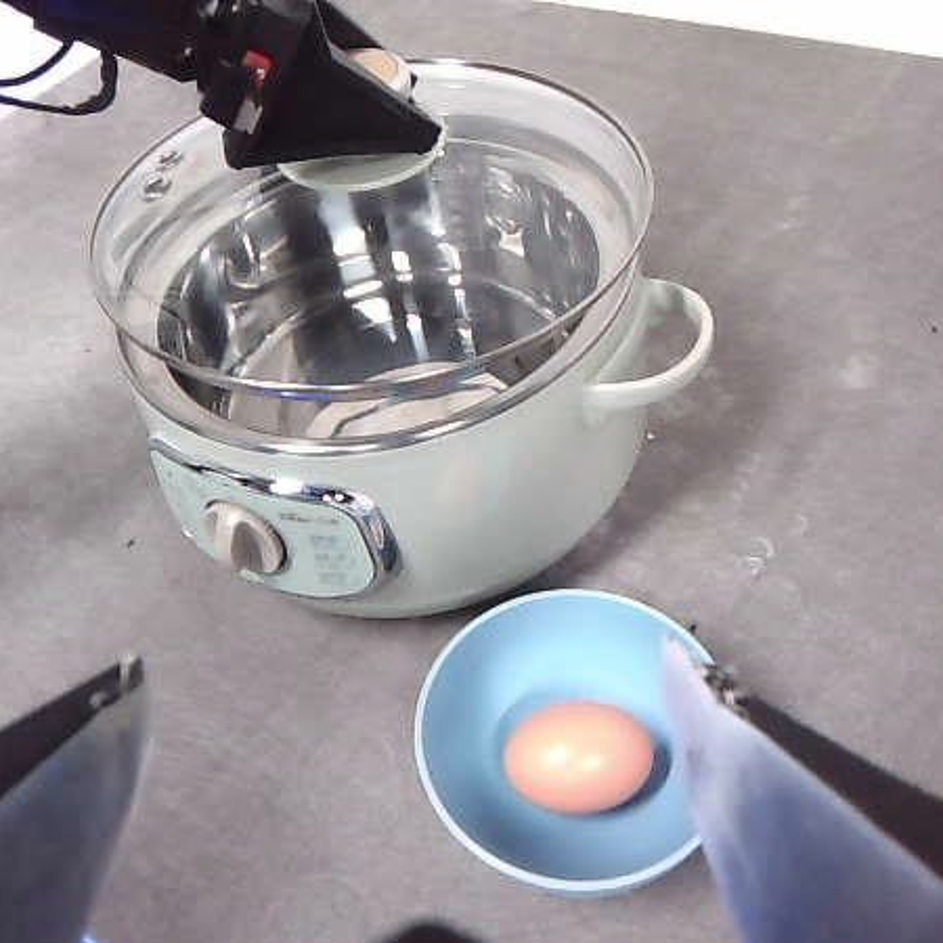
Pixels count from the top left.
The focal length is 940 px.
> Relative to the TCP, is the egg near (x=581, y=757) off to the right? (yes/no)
Yes.
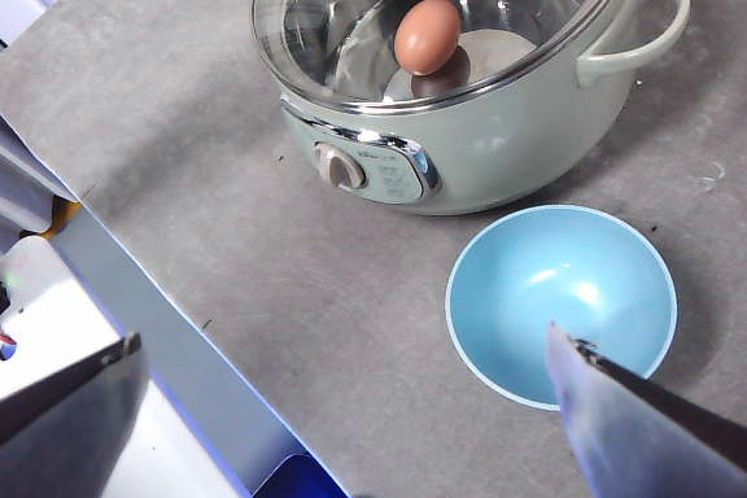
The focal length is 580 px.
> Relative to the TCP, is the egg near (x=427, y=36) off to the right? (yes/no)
Yes.
